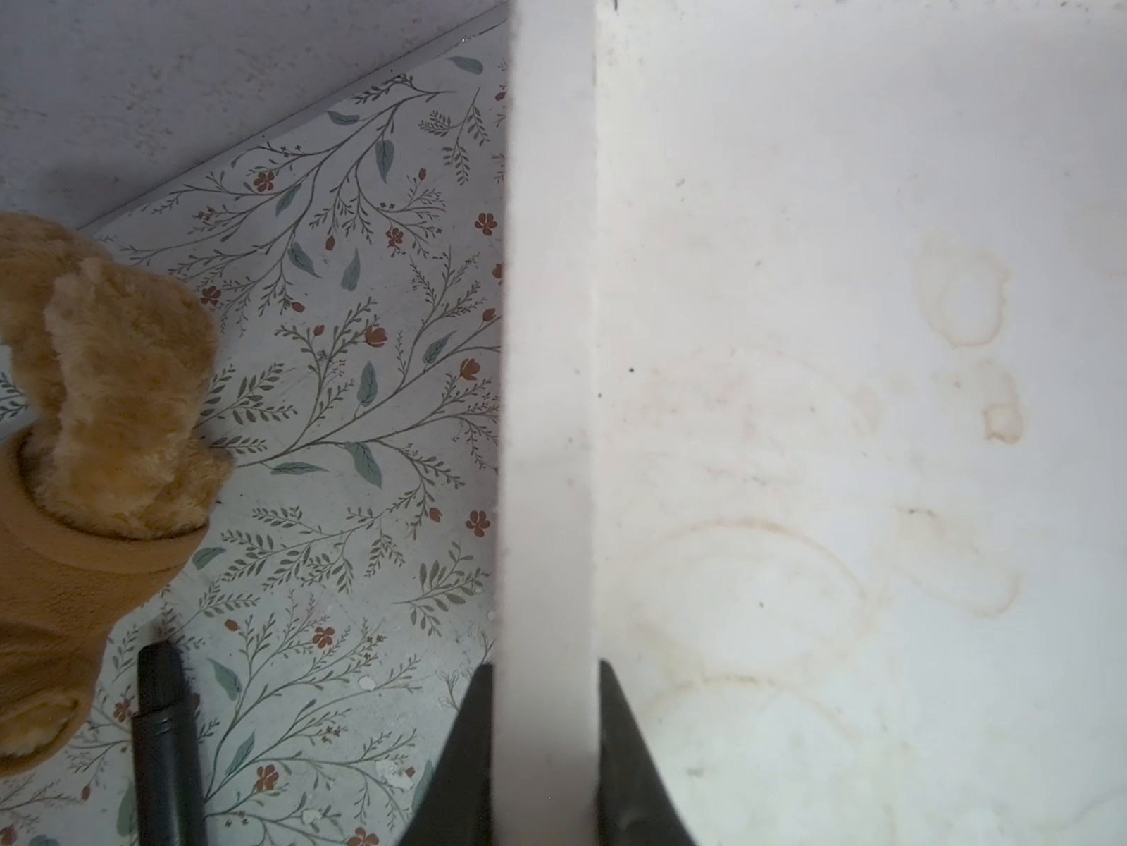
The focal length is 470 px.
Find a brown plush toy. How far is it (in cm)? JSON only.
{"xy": [69, 515], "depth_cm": 24.5}
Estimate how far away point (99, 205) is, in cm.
36.0
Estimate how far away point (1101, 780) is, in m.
0.102
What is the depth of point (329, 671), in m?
0.317
